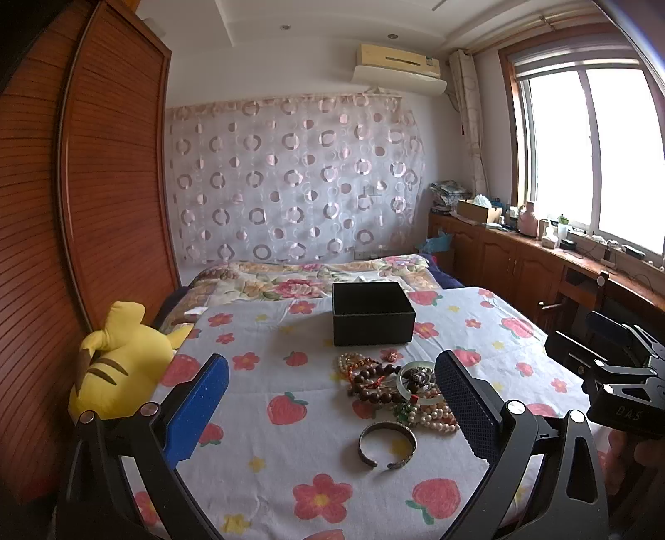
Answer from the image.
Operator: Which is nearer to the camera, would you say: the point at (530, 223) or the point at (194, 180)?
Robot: point at (530, 223)
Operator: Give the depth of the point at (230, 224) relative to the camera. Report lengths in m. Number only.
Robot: 2.06
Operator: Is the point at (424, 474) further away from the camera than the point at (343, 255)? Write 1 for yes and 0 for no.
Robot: 0
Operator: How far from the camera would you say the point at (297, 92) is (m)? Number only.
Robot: 1.74
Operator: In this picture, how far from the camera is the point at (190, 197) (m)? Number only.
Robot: 1.90
